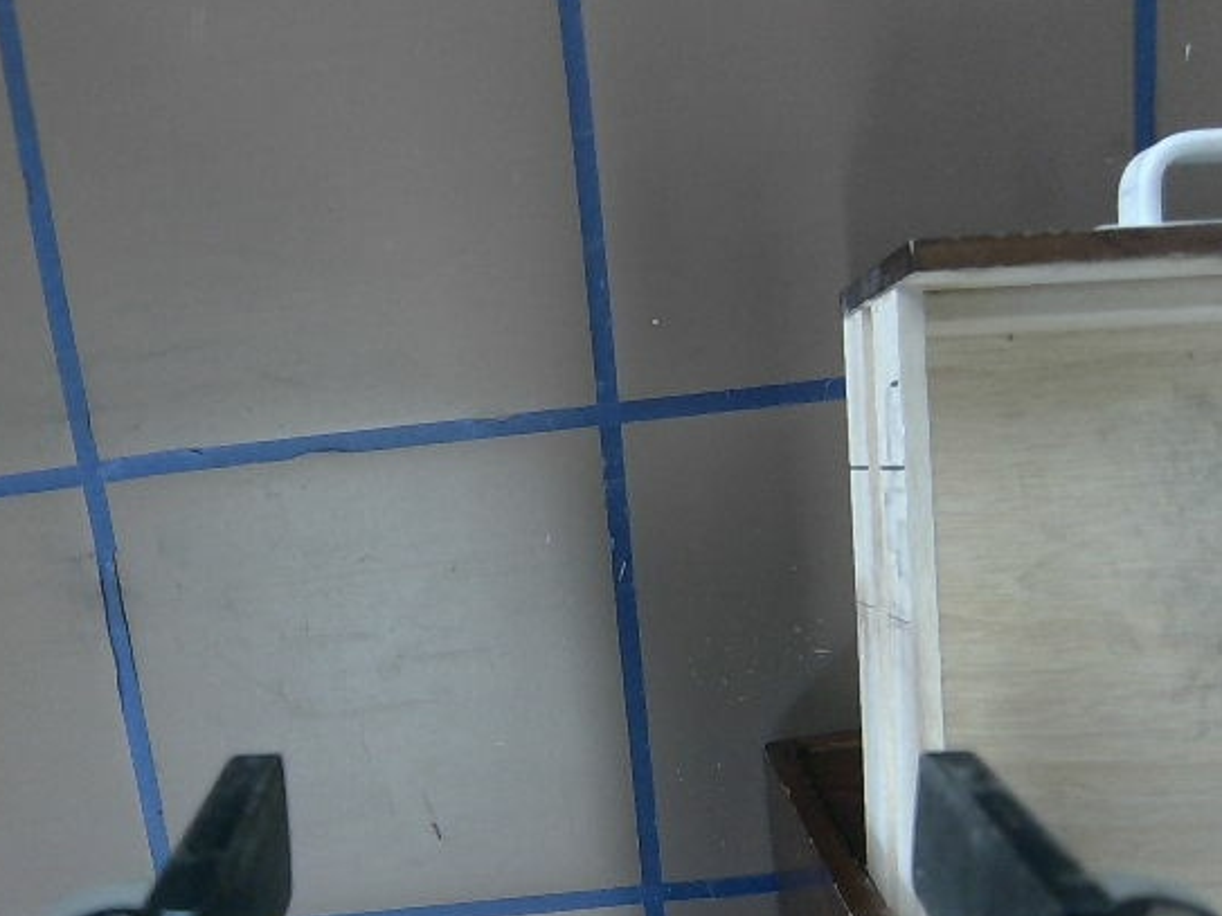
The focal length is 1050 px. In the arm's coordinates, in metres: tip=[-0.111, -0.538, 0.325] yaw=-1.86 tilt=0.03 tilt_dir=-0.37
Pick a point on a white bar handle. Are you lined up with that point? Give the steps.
White bar handle: at (1142, 167)
Going straight down, the gripper lands at: (566, 472)
Offset right in the image ≈ 0.178 m
Offset up in the image ≈ 0.110 m
Image right, in the arm's axes = (cos(yaw), sin(yaw)) = (cos(-1.86), sin(-1.86)) = (-0.285, -0.958)
Image up, in the arm's axes = (-sin(yaw), cos(yaw)) = (0.958, -0.285)
Move = offset right * image right + offset up * image up = 0.178 * (-0.285, -0.958) + 0.110 * (0.958, -0.285) = (0.055, -0.202) m
Target = tip + move = (-0.111, -0.538) + (0.055, -0.202) = (-0.056, -0.740) m
Length of the move = sqrt(0.055^2 + (-0.202)^2) = 0.209 m
Lined up (within 0.02 m)? 0.209 >= 0.02, so no
